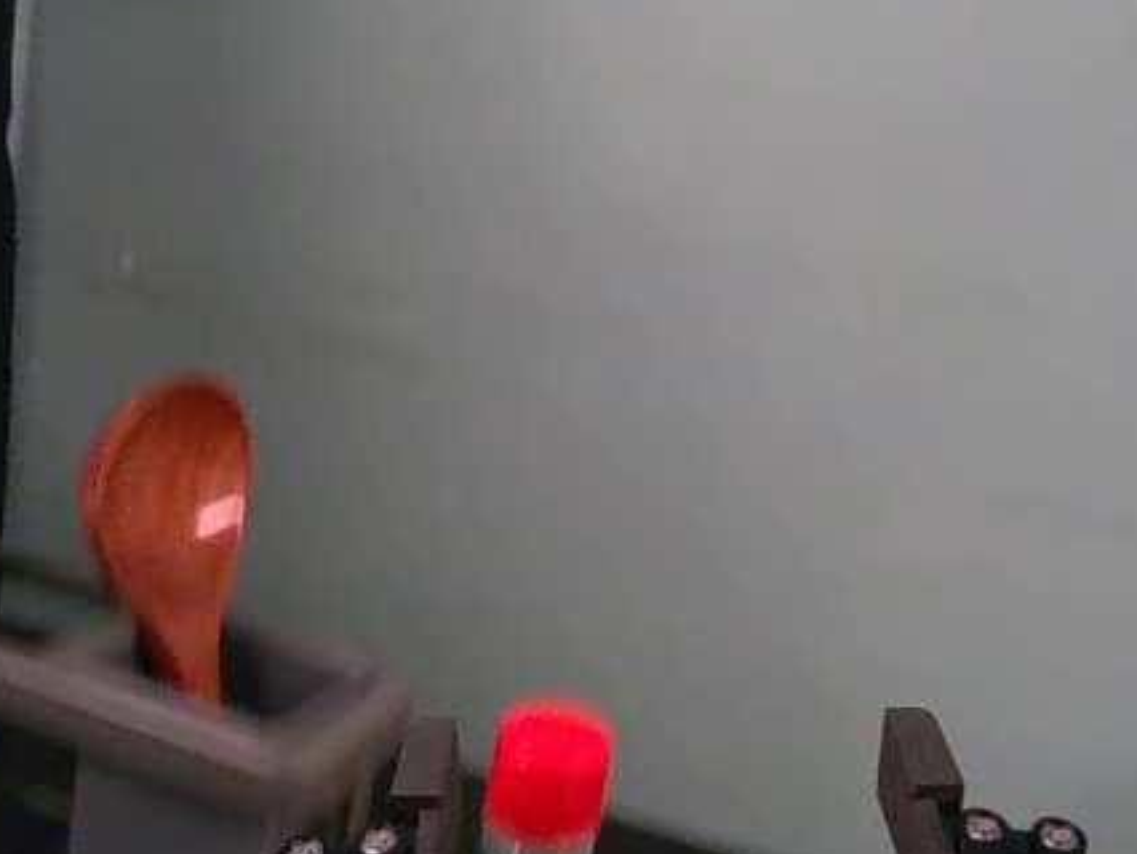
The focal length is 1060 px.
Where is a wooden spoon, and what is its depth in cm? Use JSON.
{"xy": [164, 492], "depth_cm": 30.1}
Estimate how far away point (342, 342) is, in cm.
88.0
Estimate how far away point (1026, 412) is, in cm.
75.3
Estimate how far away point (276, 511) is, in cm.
91.4
